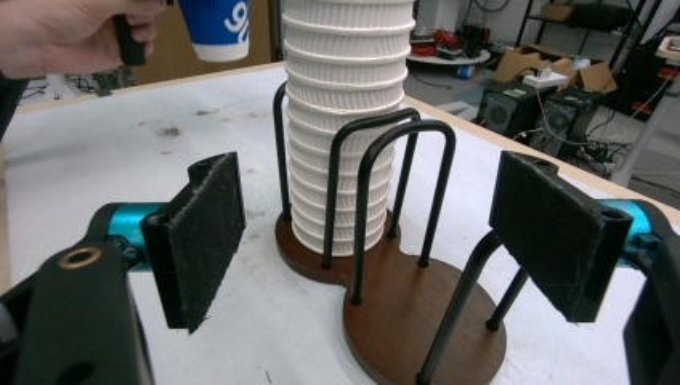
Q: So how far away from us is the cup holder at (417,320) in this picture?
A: 22.9 cm
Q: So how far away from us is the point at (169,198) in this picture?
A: 33.9 cm
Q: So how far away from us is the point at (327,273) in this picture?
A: 25.9 cm
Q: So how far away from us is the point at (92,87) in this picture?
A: 191.5 cm
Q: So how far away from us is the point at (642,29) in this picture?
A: 235.5 cm
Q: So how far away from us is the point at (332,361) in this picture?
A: 21.6 cm
